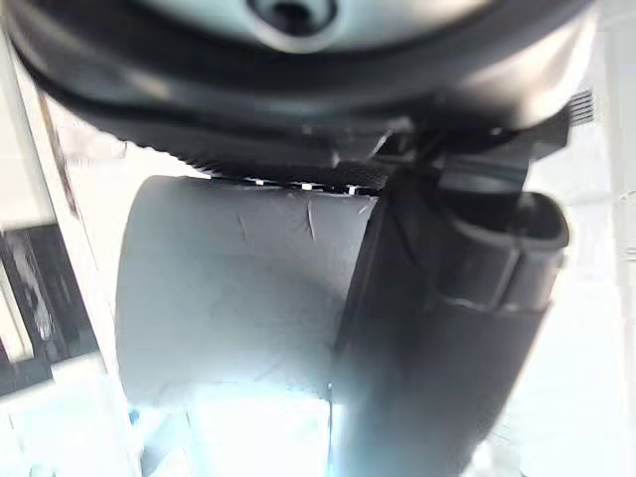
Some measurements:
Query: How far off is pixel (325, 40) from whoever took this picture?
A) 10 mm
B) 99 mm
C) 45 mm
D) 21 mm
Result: C
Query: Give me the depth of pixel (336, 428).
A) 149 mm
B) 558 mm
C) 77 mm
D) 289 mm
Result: C
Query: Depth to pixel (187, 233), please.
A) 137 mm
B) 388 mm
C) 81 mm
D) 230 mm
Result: C
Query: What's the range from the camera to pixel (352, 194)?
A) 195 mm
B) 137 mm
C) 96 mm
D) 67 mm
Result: C
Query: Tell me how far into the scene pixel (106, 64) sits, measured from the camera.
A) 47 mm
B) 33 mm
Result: A
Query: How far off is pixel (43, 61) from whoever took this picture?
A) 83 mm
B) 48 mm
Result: B
